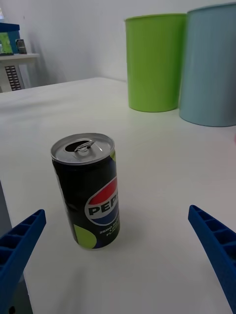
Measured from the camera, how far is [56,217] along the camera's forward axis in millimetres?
228

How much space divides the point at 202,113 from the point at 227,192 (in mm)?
237

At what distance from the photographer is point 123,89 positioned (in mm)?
796

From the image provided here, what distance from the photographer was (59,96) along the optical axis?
73.7 cm

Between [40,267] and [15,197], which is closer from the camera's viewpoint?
[40,267]

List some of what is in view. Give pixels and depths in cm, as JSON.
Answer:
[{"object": "light blue bin", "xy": [210, 63], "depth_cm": 37.6}]

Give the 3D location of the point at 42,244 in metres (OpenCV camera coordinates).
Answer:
(-0.076, 0.089, 0.198)

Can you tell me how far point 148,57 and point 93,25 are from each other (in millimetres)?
706

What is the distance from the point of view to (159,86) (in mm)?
500

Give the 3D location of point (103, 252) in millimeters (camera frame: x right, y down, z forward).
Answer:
(-13, 92, 187)

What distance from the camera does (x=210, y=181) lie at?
27.0 centimetres

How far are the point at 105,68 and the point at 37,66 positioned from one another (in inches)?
55.29

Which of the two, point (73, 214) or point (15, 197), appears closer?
point (73, 214)

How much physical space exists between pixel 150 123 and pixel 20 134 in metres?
0.308

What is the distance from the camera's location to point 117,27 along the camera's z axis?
84.4 centimetres

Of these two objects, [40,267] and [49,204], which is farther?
[49,204]

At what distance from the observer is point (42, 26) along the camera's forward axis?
5.104 ft

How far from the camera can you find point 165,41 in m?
0.445
